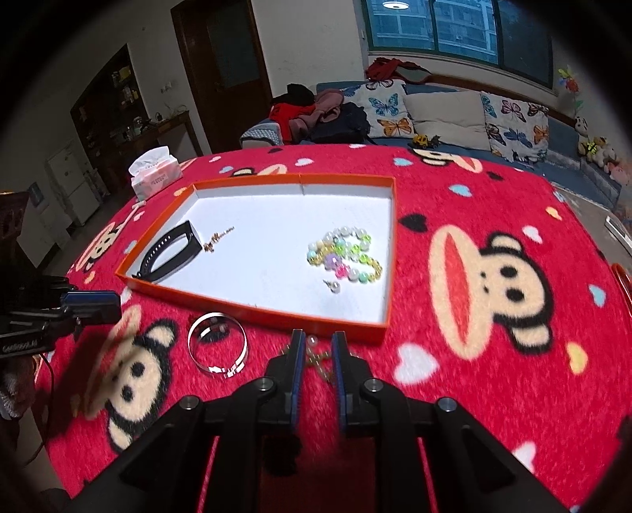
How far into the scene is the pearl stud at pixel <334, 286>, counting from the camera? I'd say 20.2 centimetres.
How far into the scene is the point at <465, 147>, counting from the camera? I'd say 120.1 centimetres.
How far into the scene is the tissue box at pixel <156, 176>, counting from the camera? I'd say 41.8 centimetres.
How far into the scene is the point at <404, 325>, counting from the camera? I'd say 17.3 centimetres.
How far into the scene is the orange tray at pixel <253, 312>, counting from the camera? I'd say 16.9 centimetres.
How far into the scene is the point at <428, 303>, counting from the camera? I'd say 18.2 centimetres.
